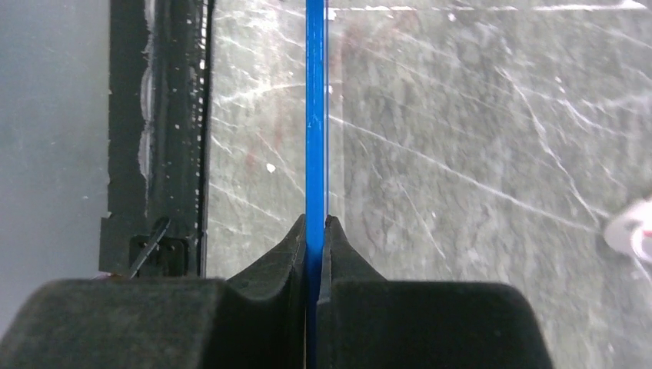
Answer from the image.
Prompt: Distance of the point at (581,286) from the lens?
A) 14.8 centimeters
B) 22.2 centimeters
C) 9.8 centimeters
D) 33.3 centimeters
Response: D)

Prompt: the camera and the point at (627,320) more than 14 centimeters apart?
A) No
B) Yes
Response: B)

Prompt: How far is the point at (560,111) from where the picture was taken?
A) 21.0 centimeters
B) 13.5 centimeters
C) 32.8 centimeters
D) 51.2 centimeters
Response: C)

Prompt: checking depth order, the point at (20,109) or the point at (420,76) nearer the camera?
A) the point at (420,76)
B) the point at (20,109)
Response: A)

Prompt: How much distance lies between the point at (20,109) and the point at (543,241), point to point?
A) 137.3 centimeters
B) 41.6 centimeters
C) 61.9 centimeters
D) 92.2 centimeters
Response: C)

Prompt: What depth does the camera see the point at (499,17) at?
A) 52.4 centimeters
B) 33.1 centimeters
C) 13.3 centimeters
D) 21.0 centimeters
Response: B)

